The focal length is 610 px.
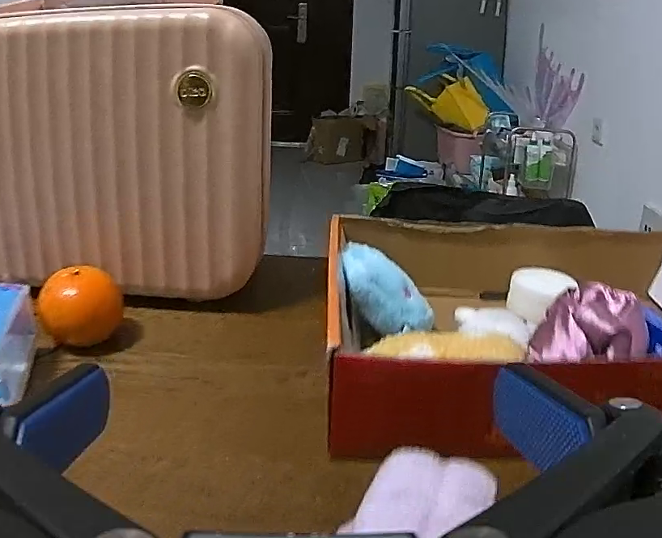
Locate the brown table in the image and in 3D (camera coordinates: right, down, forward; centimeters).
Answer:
[218,375], at (-7.4, 7.2, 39.4)

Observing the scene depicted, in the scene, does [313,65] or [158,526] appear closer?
[158,526]

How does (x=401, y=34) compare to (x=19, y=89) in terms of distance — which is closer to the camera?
(x=19, y=89)

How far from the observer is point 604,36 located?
167.0cm

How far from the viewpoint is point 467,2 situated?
8.915 feet

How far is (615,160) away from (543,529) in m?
1.810

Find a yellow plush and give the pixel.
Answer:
[441, 347]

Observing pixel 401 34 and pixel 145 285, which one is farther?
pixel 401 34

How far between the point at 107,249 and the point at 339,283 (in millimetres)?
197

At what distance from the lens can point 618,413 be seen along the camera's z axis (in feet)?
0.319

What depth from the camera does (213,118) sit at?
0.415 metres

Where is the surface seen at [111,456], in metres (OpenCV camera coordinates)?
(-0.120, 0.106, 0.310)

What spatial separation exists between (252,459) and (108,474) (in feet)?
0.260

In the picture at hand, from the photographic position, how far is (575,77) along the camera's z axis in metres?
1.932

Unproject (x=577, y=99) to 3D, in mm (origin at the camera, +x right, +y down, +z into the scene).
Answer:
(864, -575, 1926)

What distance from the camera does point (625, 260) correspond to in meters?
0.512

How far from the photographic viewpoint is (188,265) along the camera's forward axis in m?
0.459

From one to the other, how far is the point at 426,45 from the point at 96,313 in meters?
2.708

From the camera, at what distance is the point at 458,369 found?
0.295 meters
